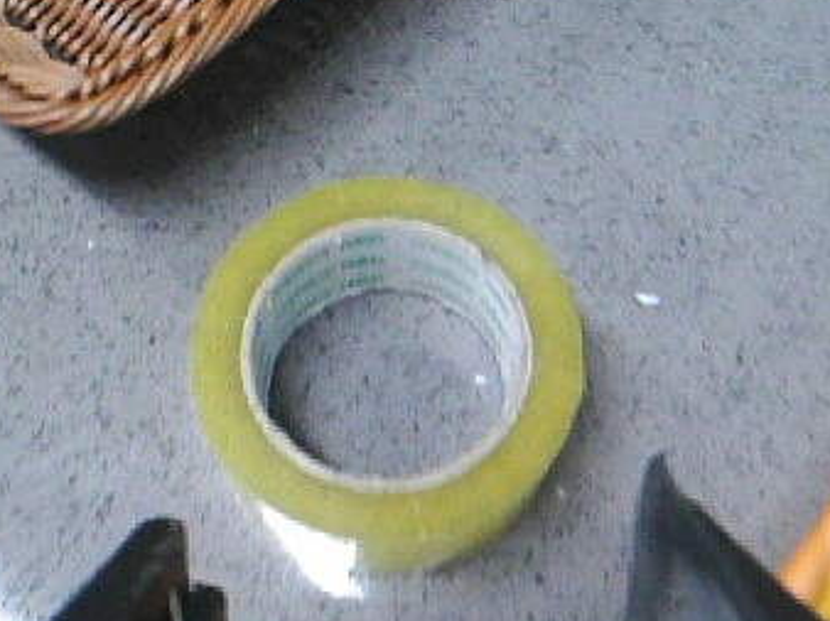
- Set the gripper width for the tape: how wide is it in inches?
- about 4.3 inches
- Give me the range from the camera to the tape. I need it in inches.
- about 14.1 inches
